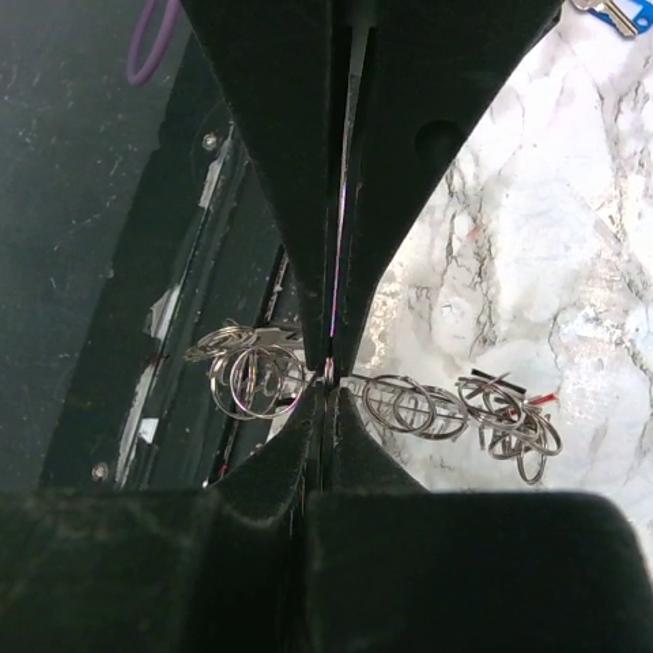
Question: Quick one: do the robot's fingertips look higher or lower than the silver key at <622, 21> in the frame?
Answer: The robot's fingertips are lower in the frame.

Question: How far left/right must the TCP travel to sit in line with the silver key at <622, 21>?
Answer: For the silver key at <622, 21>: 176 mm to the right.

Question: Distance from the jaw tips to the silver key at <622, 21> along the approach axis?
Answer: About 274 mm.

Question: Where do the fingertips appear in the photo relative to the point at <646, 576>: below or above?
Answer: The fingertips appear above the point at <646, 576> in the photo.

